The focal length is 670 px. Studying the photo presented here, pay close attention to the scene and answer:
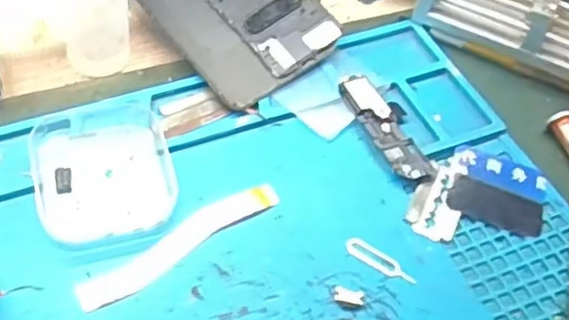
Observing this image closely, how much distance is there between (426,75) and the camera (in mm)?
381

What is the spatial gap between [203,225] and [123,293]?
0.048 metres

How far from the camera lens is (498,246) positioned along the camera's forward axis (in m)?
0.325

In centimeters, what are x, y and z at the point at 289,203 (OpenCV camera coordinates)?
(0.2, 2.0, 31.8)

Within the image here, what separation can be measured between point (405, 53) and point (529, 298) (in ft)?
0.482

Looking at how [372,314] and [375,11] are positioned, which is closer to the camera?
[372,314]

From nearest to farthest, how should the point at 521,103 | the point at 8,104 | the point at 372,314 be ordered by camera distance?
1. the point at 372,314
2. the point at 8,104
3. the point at 521,103

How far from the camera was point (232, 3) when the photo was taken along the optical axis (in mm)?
370

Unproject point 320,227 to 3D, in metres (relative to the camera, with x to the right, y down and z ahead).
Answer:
(0.016, 0.031, 0.315)

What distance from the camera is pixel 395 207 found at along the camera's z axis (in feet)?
1.076

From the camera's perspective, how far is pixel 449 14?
39.7 centimetres

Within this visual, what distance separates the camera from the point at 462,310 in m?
0.302

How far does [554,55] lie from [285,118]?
157 millimetres

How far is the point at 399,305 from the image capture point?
298 mm

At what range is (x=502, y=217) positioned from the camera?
33.5cm

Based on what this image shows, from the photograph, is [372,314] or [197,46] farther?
[197,46]

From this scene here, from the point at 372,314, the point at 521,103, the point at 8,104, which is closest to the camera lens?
the point at 372,314

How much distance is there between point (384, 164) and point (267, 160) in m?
0.057

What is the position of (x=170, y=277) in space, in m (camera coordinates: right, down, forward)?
(-0.050, 0.051, 0.289)

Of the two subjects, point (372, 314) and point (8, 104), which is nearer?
point (372, 314)

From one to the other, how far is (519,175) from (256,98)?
5.28 inches

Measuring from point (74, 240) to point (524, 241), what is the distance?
0.206 metres

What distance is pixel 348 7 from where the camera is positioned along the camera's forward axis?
41.1cm
